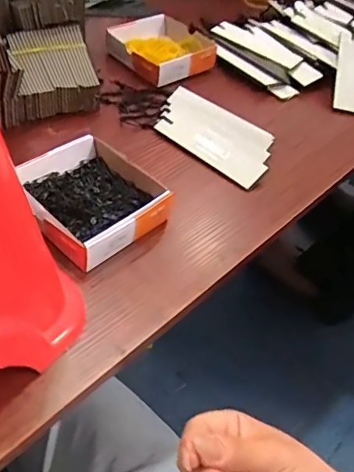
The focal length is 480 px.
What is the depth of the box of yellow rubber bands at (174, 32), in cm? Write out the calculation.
Edge pixels: (118, 61), (207, 38)
Physical size ≈ 12.2 cm
Size in pixels = √((207 - 118)² + (61 - 38)²) = 92 px
Depth = focal length × physical size / size in pixels = 480 × 12.2 / 92 = 63.7 cm
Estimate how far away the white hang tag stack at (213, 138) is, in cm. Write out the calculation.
Edge pixels: (167, 101), (268, 168)
Physical size ≈ 12.8 cm
Size in pixels = √((268 - 167)² + (168 - 101)²) = 121 px
Depth = focal length × physical size / size in pixels = 480 × 12.8 / 121 = 50.8 cm
